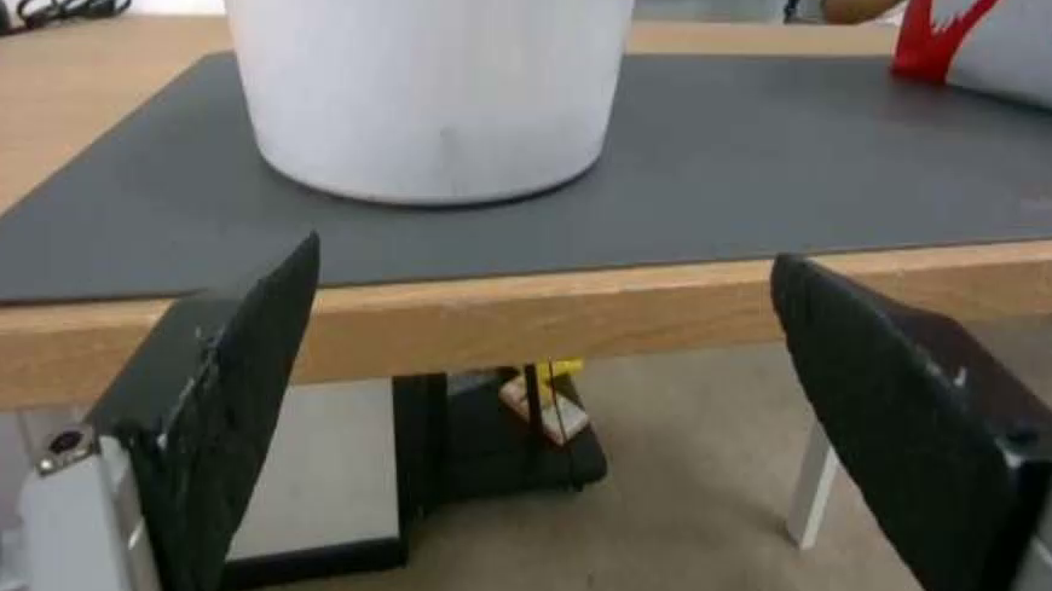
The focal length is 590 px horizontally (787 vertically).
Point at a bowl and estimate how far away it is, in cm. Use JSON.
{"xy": [425, 53], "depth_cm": 24.2}
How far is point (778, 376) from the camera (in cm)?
163.1
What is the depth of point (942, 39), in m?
0.530
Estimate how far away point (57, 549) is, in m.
0.065
